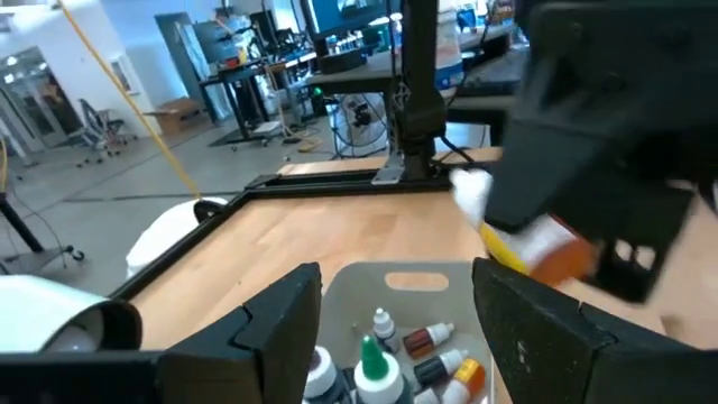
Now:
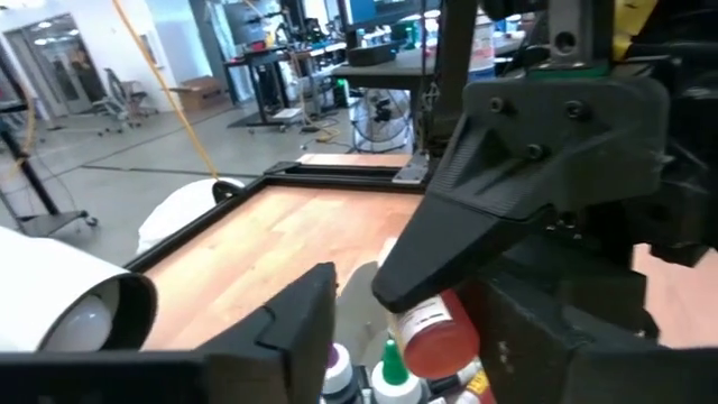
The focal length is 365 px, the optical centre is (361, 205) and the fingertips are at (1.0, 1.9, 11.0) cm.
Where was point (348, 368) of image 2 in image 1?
[331, 370]
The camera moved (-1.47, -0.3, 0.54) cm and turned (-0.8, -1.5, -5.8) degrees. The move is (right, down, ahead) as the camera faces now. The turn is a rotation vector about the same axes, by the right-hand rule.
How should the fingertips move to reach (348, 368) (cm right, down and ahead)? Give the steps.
Same point in image 1: (331, 370)
Lens distortion: small
With the camera's turn undone = (331, 370) rotated by (0.8, 1.5, 5.8) degrees = (325, 360)
Parallax in x = 325 - 348 = -23 px
Pixels from centre = 325 - 361 = -36 px
Depth = (focal length * move right - pixels from centre * move ahead) / parallax = (365 * (-1.47) - (-36) * 0.54) / (-23) = (-536.55 - (-19.44)) / (-23) = -517.11 / (-23) = 22.5 cm
Right of the camera = (x - centre x) * depth / focal length = (348 - 361) * 22.5 / 365 = -0.8 cm
Down from the camera = (y - centre y) * depth / focal length = (368 - 205) * 22.5 / 365 = 10.0 cm
Offset = (right, down, depth) - fingertips = (-0.8, 10.0, 22.5) - (1.0, 1.9, 11.0) = (-1.8, 8.1, 11.5) cm
Between the fingers? no
